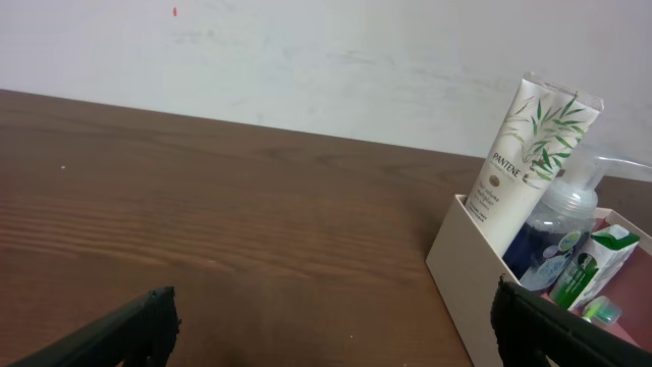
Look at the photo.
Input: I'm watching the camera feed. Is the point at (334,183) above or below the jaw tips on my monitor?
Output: above
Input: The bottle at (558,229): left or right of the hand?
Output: right
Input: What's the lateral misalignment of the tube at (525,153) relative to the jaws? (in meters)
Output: right: 0.152 m
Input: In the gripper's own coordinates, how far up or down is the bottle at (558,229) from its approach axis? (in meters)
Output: down: 0.093 m
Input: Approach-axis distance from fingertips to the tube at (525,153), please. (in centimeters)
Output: 16.9 cm
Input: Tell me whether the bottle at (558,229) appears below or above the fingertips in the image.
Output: above
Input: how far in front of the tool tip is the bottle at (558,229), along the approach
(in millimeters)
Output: 175 mm
